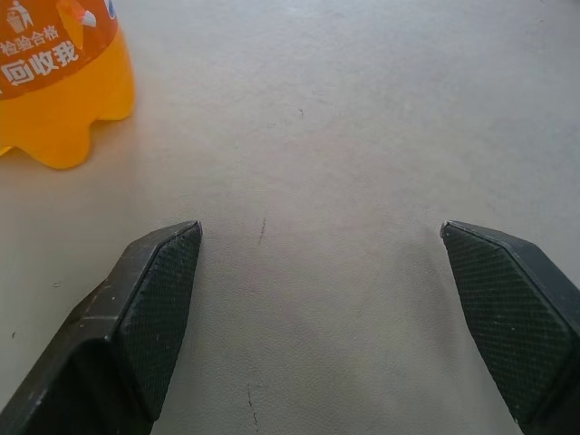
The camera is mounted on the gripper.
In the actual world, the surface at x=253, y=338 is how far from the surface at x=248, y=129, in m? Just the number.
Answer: 0.074
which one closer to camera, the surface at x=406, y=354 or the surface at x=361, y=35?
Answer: surface at x=406, y=354
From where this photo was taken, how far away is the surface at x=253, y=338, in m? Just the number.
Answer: 0.092
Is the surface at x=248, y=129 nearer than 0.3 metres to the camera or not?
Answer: yes
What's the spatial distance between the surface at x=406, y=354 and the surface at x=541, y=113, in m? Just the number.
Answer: 0.117
